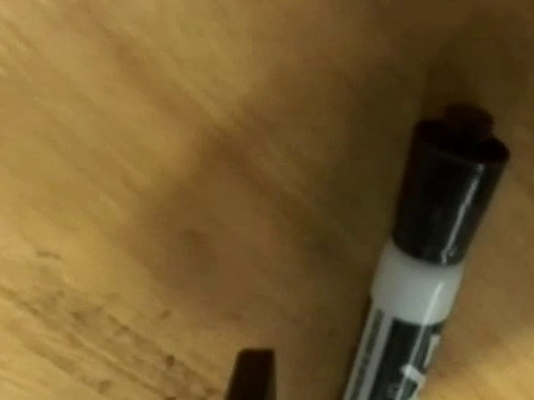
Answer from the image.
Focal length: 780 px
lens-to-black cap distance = 0.136 meters.
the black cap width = 0.017 meters.
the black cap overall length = 0.030 meters.
